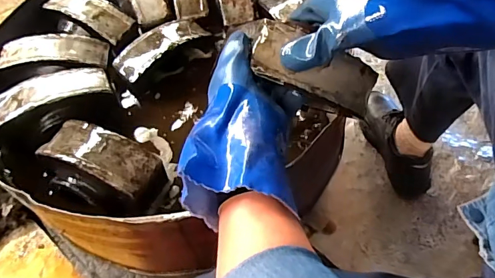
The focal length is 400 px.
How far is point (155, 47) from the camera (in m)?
0.651
